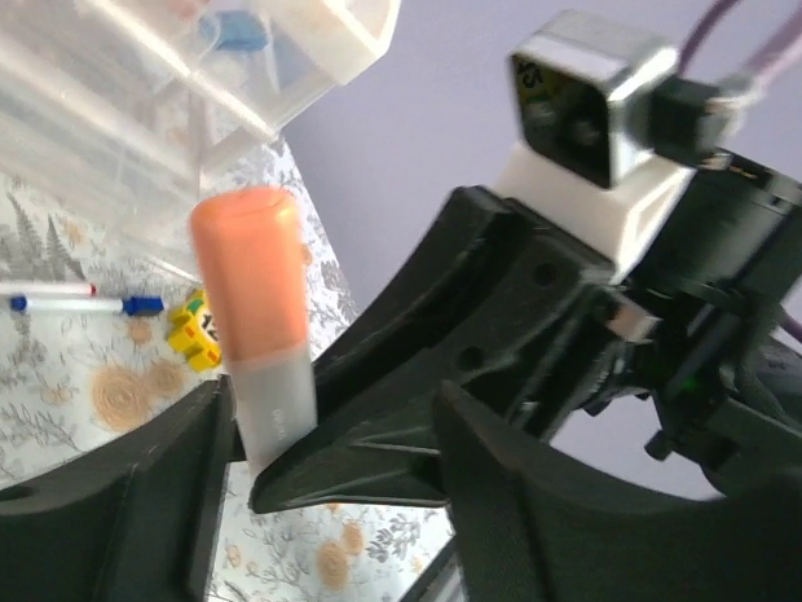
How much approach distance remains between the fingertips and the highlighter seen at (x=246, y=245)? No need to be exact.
About 1 centimeter.

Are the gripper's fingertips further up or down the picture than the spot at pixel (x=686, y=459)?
The gripper's fingertips are further up in the picture.

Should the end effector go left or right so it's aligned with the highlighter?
Left.

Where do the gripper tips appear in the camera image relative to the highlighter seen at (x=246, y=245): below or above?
In the camera image, the gripper tips are below the highlighter seen at (x=246, y=245).

